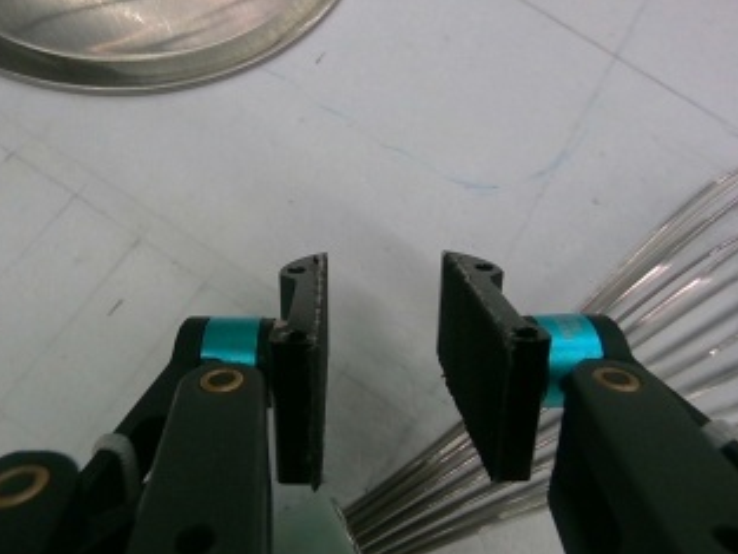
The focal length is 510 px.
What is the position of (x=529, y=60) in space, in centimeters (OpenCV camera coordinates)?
(4.7, -6.4, 15.4)

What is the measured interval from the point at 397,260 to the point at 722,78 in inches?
4.75

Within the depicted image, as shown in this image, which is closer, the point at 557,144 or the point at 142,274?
the point at 142,274

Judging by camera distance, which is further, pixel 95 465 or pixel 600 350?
pixel 600 350

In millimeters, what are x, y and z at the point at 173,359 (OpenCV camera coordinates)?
(-29, 12, 75)

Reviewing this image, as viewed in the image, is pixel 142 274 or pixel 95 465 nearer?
pixel 95 465

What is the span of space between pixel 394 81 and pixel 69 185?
0.09 metres

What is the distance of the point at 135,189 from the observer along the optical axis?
0.12 metres

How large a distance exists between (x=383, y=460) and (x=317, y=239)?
53mm

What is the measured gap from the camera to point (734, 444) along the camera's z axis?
6.4 centimetres

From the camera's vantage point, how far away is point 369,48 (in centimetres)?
14.6

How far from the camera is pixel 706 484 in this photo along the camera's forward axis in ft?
0.17

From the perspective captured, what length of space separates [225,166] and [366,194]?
0.120 feet

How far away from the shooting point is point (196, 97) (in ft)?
0.43

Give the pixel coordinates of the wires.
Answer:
(729, 267)

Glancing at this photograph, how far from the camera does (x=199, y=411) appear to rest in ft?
0.20

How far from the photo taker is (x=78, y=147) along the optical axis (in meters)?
0.12

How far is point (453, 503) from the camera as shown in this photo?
0.366 feet
